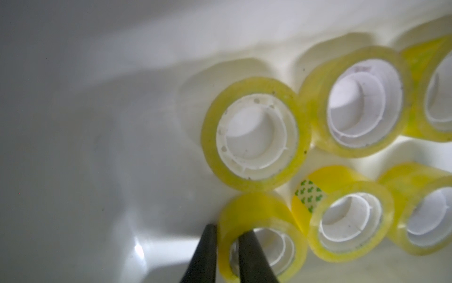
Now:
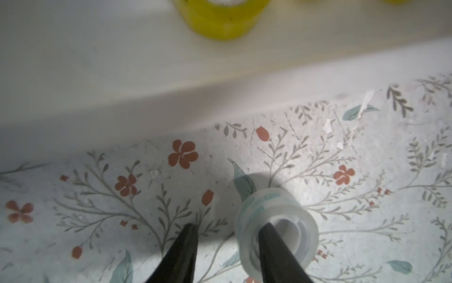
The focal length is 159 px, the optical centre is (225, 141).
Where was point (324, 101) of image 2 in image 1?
out of view
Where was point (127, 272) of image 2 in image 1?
out of view
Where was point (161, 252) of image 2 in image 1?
out of view
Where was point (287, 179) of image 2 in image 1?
out of view
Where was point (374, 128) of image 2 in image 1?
out of view
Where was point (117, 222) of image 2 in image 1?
out of view
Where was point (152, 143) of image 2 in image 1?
out of view
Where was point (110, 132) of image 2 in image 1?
out of view
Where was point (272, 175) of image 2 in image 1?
out of view
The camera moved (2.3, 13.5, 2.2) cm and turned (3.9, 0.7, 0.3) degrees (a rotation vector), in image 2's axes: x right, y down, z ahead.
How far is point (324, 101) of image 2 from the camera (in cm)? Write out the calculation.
Match in image 1: out of view, so can't triangulate
Depth ~ 9.5 cm
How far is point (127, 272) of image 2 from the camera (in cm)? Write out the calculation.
Match in image 1: out of view, so can't triangulate
Depth ~ 10.1 cm
